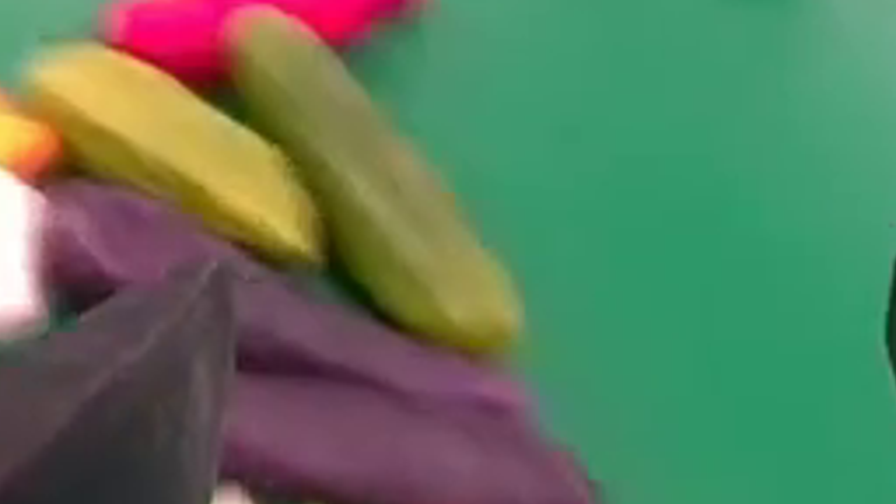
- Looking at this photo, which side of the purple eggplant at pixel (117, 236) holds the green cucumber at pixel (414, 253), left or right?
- right
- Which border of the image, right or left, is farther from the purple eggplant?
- right
